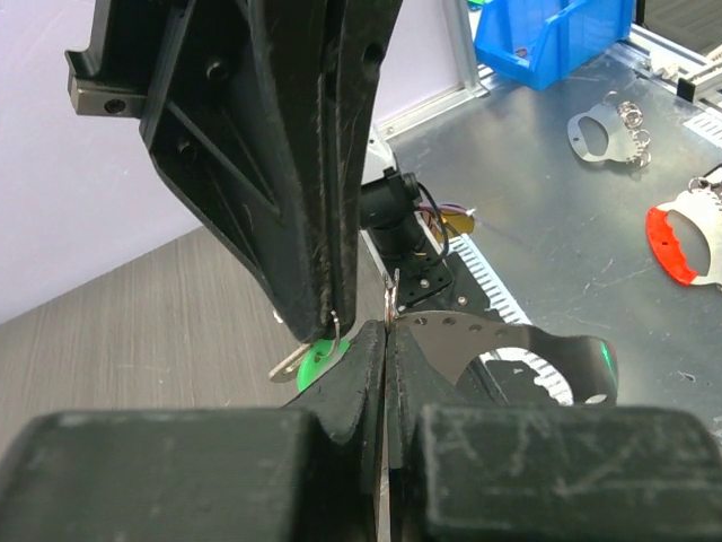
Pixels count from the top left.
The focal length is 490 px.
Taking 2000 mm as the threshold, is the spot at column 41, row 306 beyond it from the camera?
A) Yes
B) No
B
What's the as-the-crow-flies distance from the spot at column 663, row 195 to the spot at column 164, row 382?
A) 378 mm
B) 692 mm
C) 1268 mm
B
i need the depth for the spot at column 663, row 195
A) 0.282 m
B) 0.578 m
B
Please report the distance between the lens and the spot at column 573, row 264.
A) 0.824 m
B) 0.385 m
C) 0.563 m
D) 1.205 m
C
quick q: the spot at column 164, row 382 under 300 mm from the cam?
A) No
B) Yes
A
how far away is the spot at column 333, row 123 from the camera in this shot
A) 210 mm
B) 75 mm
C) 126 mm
C
